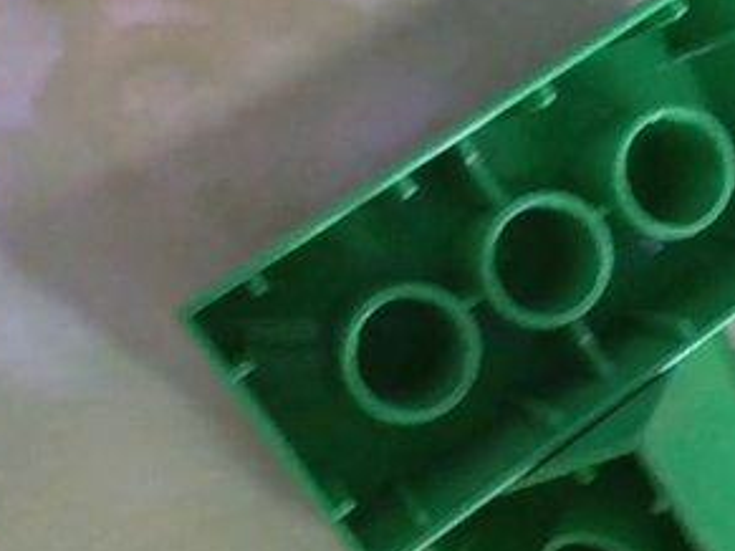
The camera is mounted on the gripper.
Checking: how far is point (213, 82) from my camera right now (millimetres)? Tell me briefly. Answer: Point (213, 82) has a depth from the camera of 112 millimetres.
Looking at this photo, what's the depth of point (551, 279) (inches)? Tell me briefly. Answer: Point (551, 279) lies at roughly 4.3 inches from the camera.
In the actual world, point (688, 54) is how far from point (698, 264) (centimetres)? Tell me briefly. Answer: The straight-line distance between point (688, 54) and point (698, 264) is 2.4 centimetres.
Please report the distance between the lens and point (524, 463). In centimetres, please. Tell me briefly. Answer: Point (524, 463) appears at a camera distance of 9.5 centimetres.
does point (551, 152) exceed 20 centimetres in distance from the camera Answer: No.
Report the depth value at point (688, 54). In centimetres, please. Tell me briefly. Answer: The distance from the camera to point (688, 54) is 10.8 centimetres.
